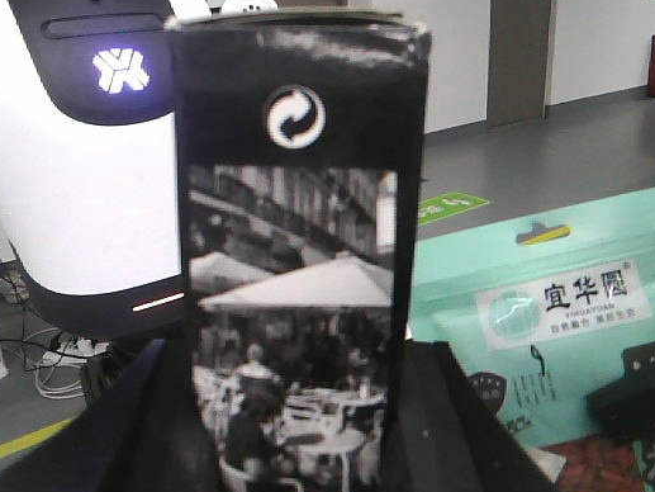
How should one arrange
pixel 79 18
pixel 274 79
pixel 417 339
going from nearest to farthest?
pixel 274 79, pixel 417 339, pixel 79 18

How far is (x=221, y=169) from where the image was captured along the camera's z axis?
8.0 cm

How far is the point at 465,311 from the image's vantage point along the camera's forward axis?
0.337 m

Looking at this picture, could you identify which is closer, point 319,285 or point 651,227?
point 319,285

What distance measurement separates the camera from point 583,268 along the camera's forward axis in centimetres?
33.2

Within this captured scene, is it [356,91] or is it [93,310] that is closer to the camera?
[356,91]

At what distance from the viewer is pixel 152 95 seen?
2.138 ft

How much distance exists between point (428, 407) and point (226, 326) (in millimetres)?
32

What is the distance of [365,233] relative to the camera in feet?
0.272

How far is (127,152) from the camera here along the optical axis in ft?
2.119

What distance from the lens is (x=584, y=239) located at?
33.5cm

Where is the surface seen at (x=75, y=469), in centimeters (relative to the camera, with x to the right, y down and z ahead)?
(-3.0, 2.6, 7.4)

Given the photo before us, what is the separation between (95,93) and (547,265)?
483mm

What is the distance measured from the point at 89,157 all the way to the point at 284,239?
0.604 m

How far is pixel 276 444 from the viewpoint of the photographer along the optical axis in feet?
0.302

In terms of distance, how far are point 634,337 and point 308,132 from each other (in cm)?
30.0

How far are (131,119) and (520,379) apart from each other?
477mm

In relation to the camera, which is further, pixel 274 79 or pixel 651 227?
pixel 651 227

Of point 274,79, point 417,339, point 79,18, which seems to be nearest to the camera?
point 274,79

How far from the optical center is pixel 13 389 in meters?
1.975

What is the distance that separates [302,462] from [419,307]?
0.815 ft

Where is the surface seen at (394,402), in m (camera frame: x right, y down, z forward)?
(0.010, 0.023, 0.093)

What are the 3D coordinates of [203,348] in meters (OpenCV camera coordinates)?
(-0.018, 0.014, 0.088)
